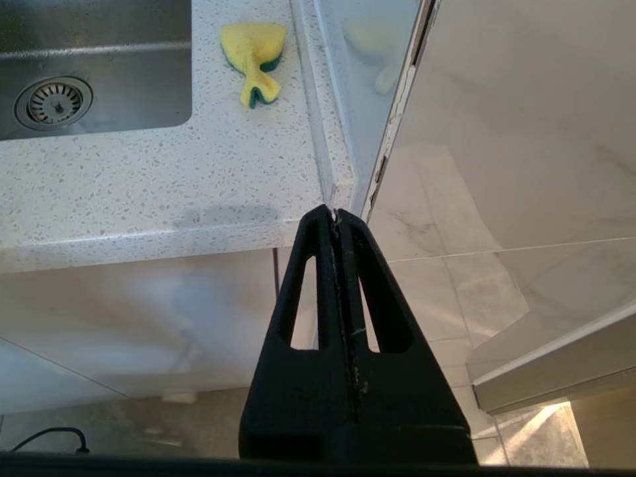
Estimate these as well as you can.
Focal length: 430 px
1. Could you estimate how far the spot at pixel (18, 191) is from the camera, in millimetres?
293 millimetres
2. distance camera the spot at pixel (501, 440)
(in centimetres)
110.1 centimetres
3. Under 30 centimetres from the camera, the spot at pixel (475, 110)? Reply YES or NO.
YES
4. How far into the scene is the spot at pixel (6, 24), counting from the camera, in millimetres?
508 millimetres
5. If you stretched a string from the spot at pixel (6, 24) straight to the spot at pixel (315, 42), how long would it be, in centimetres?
43.8 centimetres
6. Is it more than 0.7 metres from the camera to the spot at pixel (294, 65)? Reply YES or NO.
NO
